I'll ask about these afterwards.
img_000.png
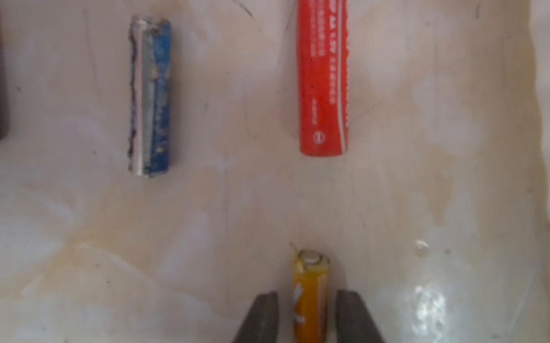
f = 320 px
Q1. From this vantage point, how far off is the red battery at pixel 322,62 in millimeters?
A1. 79 millimetres.

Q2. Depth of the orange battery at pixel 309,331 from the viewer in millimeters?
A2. 98 millimetres.

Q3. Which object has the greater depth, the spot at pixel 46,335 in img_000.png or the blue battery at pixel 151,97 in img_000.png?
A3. The spot at pixel 46,335 in img_000.png.

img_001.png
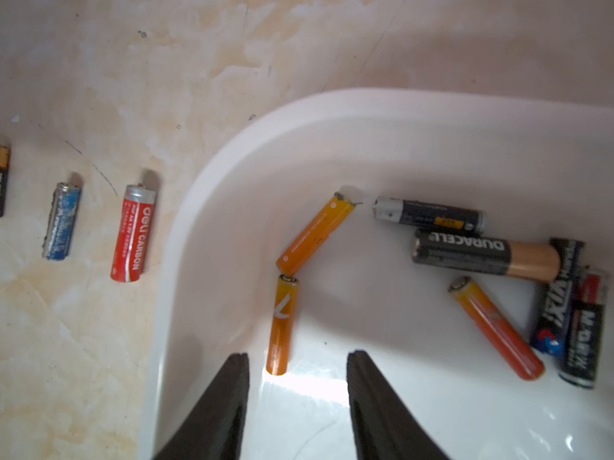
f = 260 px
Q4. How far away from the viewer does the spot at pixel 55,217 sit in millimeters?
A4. 140 millimetres.

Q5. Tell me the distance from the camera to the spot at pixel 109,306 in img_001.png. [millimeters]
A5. 148 millimetres.

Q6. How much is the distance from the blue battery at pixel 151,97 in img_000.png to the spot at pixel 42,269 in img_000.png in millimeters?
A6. 67 millimetres.

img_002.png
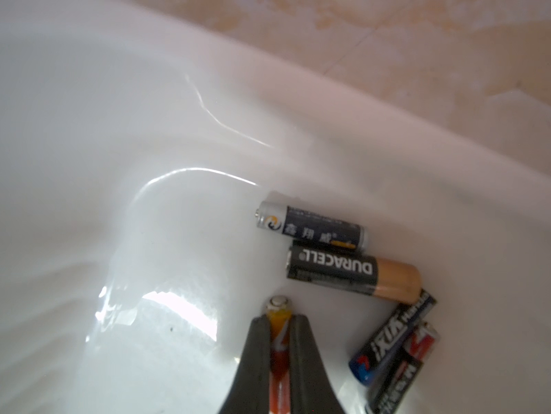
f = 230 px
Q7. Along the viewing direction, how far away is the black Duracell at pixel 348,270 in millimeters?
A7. 83 millimetres.

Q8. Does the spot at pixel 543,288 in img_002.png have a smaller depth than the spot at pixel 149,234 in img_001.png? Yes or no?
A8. Yes.

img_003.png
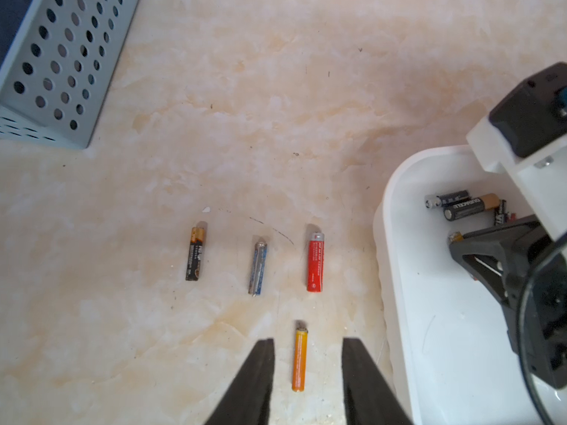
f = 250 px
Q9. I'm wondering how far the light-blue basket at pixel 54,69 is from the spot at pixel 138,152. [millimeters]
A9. 77 millimetres.

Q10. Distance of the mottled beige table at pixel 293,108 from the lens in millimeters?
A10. 260 millimetres.

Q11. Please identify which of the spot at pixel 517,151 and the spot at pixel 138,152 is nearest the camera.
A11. The spot at pixel 517,151.

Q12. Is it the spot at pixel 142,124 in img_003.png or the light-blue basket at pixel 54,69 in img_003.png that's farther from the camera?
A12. The spot at pixel 142,124 in img_003.png.

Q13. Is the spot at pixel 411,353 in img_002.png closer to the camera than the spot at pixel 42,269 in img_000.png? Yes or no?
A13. Yes.

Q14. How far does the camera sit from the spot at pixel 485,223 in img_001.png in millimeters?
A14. 107 millimetres.

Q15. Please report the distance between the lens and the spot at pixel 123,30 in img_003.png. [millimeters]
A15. 274 millimetres.

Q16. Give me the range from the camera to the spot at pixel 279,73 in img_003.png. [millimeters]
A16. 269 millimetres.

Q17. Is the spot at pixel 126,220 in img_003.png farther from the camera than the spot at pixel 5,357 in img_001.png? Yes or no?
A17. Yes.

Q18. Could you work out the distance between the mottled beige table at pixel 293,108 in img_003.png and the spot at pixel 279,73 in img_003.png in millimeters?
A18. 42 millimetres.

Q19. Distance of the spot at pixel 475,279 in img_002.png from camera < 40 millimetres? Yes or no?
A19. No.

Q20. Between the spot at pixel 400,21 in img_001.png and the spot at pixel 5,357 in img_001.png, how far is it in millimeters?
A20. 297 millimetres.

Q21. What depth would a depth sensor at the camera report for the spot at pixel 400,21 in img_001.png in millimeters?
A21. 118 millimetres.

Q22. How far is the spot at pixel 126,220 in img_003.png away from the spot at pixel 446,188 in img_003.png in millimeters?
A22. 306 millimetres.

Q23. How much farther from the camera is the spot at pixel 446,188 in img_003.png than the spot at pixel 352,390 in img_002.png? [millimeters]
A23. 135 millimetres.

